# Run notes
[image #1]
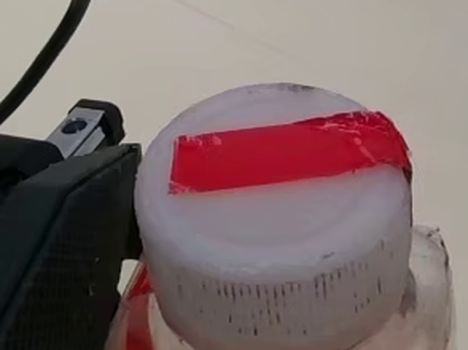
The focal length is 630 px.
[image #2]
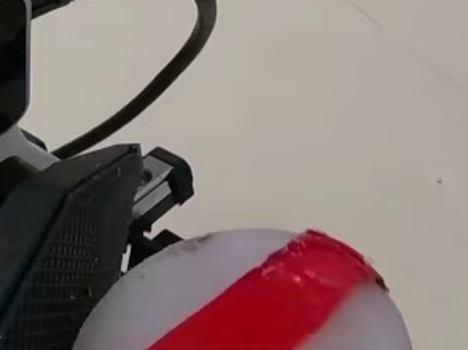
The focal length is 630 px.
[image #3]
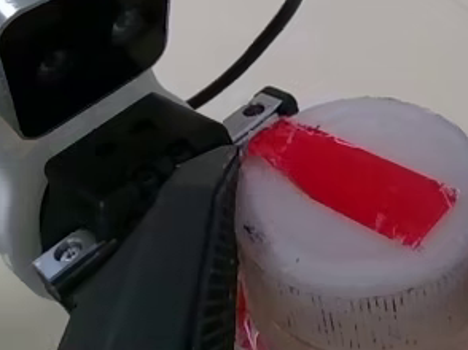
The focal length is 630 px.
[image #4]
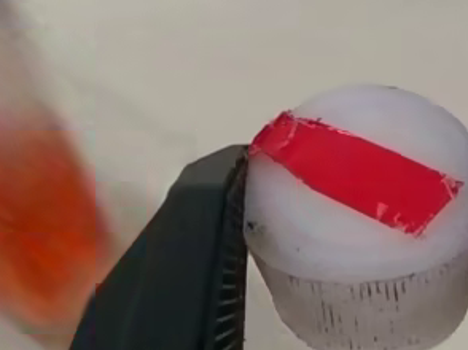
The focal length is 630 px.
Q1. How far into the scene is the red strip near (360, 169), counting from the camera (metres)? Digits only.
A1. 0.078

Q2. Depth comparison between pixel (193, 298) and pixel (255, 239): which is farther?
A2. pixel (255, 239)

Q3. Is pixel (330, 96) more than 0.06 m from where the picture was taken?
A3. Yep

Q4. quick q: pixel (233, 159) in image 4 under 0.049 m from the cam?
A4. Nope

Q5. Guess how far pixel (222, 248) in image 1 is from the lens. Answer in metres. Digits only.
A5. 0.088

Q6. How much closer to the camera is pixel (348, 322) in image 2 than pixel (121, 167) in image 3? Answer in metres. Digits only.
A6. 0.079

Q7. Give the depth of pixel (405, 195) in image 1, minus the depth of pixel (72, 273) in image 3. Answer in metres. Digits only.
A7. -0.054

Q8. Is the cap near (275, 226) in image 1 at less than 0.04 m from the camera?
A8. Nope

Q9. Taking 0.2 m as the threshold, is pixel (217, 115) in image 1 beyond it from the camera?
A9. Nope

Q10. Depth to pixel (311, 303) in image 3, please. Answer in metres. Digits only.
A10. 0.082

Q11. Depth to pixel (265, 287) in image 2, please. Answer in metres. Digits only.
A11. 0.078

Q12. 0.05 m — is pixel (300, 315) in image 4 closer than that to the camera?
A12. Nope

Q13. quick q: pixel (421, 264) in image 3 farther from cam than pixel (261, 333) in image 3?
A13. Nope

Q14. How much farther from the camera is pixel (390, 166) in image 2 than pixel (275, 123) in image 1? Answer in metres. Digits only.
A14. 0.242

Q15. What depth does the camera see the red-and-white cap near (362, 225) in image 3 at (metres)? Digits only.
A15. 0.083

